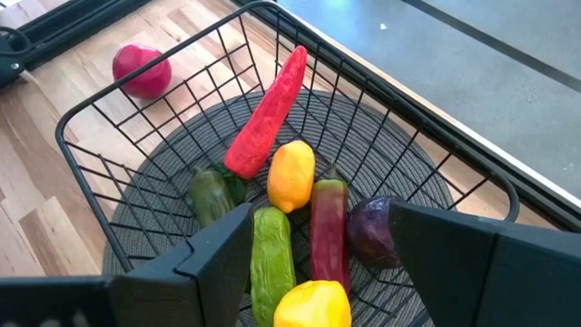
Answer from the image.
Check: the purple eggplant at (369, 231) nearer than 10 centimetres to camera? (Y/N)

N

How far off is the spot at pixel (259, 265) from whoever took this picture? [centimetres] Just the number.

25.7

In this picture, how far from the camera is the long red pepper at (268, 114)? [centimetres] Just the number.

28.9

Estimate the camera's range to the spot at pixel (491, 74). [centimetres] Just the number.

152.9

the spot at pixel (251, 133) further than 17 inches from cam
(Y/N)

N

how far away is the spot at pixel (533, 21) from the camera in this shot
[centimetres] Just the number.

168.1

